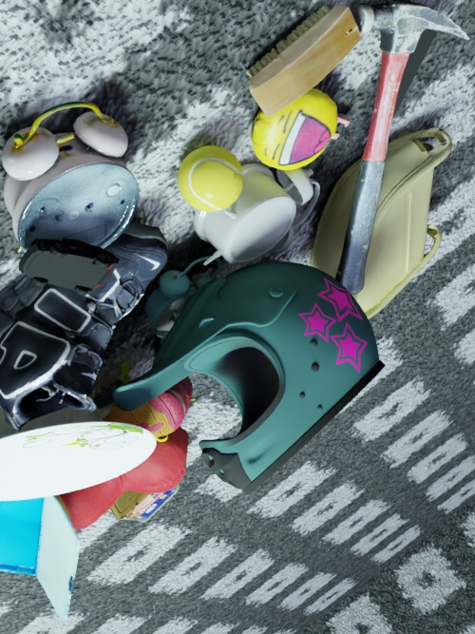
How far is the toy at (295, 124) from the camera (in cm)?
88.8
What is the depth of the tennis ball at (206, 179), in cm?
86.1
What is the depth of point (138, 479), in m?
1.14
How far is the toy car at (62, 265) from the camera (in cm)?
76.8
